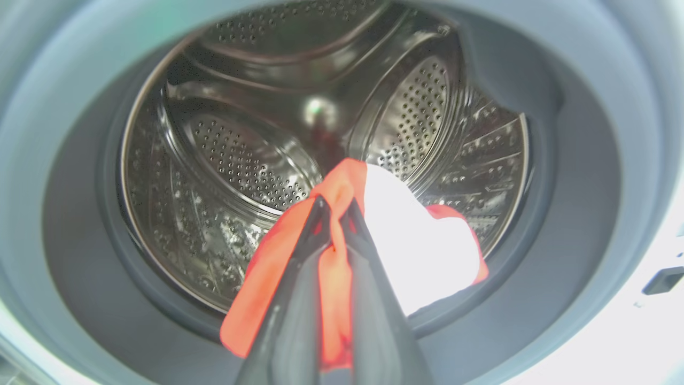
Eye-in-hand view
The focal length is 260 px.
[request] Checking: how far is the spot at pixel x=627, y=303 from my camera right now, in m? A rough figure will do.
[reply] 0.17 m
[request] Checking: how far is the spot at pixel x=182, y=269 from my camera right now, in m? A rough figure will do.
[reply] 0.24 m
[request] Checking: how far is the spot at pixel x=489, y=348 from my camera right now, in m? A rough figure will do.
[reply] 0.22 m
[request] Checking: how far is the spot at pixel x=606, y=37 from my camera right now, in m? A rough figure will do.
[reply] 0.08 m
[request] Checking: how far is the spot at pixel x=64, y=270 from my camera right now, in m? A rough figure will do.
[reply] 0.12 m
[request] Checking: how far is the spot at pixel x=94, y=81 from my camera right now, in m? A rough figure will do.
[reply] 0.08 m
